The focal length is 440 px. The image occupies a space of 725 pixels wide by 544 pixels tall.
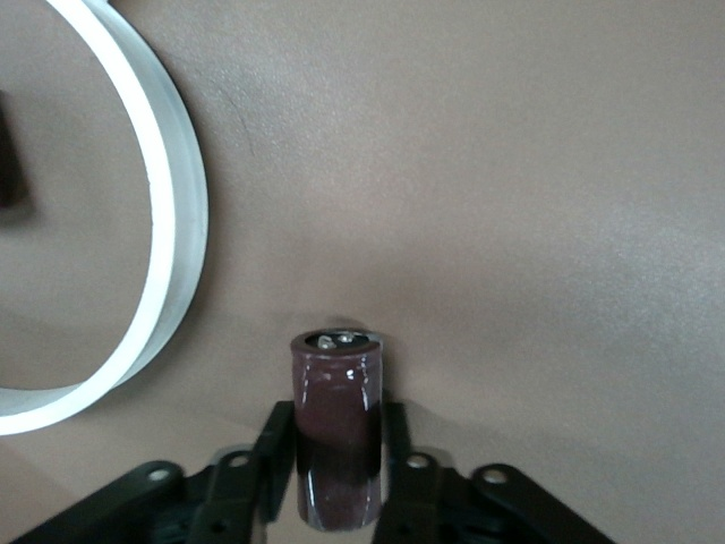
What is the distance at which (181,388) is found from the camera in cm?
16.7

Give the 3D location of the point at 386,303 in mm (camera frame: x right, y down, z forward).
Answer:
(7, 9, 154)

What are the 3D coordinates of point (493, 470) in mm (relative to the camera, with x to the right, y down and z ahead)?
(32, 49, 110)

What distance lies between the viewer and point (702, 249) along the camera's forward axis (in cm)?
14.2

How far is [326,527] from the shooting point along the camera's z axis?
0.141 meters

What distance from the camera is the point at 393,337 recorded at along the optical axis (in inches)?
6.14

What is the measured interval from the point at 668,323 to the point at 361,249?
0.107 metres

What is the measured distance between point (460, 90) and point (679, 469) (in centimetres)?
15.3

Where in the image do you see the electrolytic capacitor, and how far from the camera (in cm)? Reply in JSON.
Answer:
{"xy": [337, 425], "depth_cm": 13.5}

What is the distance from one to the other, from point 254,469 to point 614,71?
6.18 inches

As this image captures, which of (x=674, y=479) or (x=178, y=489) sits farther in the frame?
(x=674, y=479)

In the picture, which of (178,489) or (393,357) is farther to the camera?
(393,357)

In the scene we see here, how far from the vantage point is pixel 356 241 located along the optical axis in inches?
5.96

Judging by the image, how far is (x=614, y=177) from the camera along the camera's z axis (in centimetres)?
14.0

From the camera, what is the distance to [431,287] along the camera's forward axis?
0.152 m

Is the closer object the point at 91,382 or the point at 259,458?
the point at 259,458

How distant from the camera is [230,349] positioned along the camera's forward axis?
0.533ft

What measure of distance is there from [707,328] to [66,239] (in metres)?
0.229
